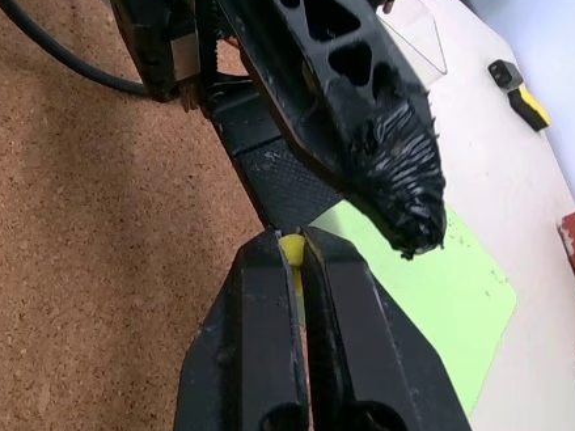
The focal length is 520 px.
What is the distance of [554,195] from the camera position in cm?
66.6

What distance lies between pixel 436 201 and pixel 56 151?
0.149 m

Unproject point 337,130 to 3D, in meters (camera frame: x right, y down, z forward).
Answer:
(0.008, -0.014, 0.085)

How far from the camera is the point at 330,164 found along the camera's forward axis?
0.289ft

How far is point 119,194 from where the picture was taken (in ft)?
0.646

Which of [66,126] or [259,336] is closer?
[259,336]

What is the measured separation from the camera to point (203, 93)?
15.4 centimetres

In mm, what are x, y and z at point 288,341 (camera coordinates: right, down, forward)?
(0, 16, 67)

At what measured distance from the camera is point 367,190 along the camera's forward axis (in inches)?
3.36

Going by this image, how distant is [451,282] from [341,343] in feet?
0.268

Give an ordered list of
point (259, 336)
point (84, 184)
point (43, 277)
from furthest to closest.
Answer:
point (84, 184), point (43, 277), point (259, 336)

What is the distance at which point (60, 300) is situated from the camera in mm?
162

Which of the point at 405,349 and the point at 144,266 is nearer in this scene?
the point at 405,349

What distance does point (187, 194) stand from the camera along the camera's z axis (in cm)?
22.3

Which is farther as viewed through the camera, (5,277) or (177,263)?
(177,263)

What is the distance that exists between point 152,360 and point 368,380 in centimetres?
13.0

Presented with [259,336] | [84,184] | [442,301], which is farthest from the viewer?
[84,184]

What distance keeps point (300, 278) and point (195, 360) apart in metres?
0.026

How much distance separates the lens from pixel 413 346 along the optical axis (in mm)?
70

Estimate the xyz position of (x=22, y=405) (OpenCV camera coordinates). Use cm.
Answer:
(-7.5, 5.4, 14.1)

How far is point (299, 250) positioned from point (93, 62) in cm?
17.5

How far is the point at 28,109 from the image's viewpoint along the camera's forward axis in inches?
7.22

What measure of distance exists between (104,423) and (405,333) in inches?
4.76
